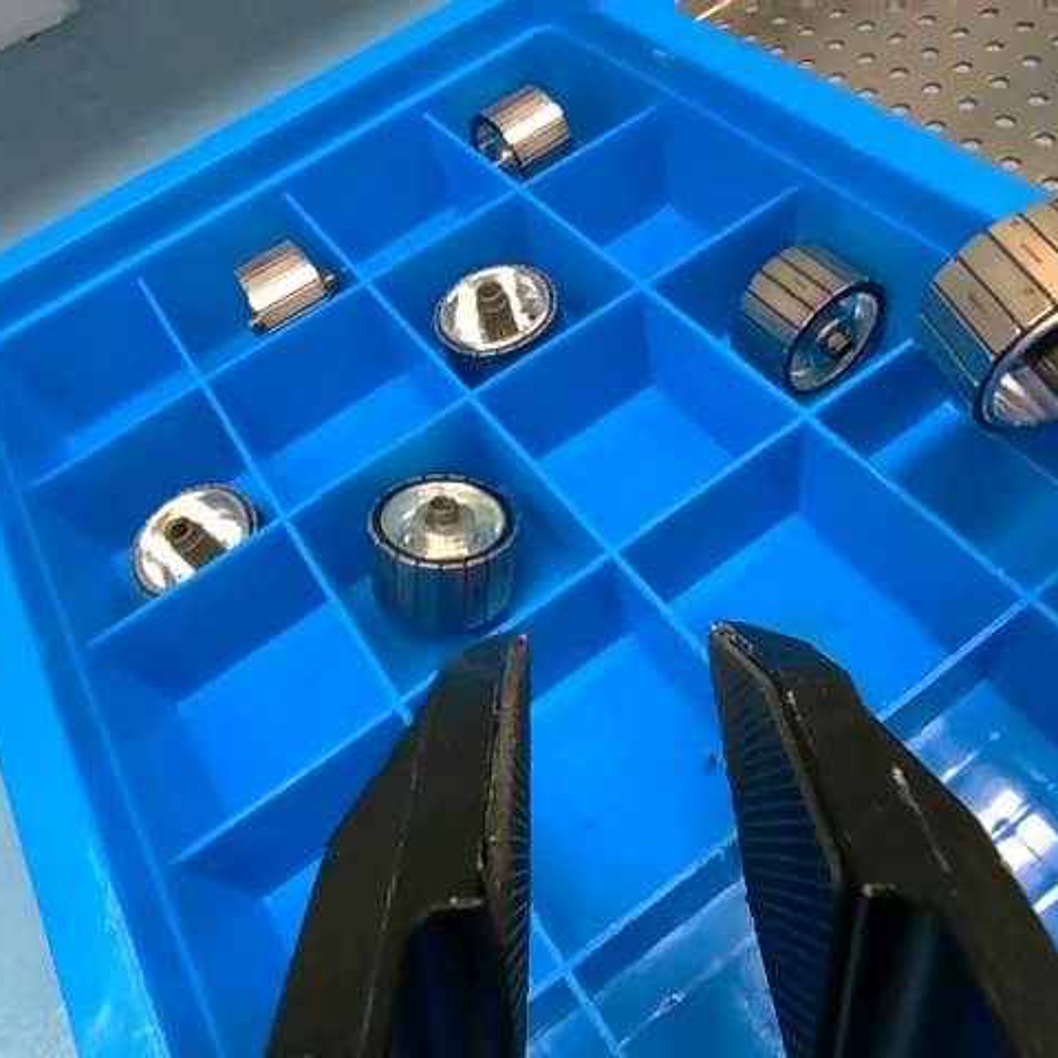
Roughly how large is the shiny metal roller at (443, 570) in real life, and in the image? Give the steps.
True span ≈ 3.8 cm
Edges: (443, 474), (443, 631)
Span in the image = 631 − 474 = 157 px
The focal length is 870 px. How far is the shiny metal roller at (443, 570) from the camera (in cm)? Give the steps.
Distance from the camera = focal length × true span ÷ span in the image = 870 × 3.8 ÷ 157 = 21.1 cm
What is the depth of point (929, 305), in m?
0.16
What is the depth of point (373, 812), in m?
0.07
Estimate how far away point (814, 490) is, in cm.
19.4
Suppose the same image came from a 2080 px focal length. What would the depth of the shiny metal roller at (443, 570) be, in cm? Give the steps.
Distance from the camera = focal length × true span ÷ span in the image = 2080 × 3.8 ÷ 157 = 50.3 cm
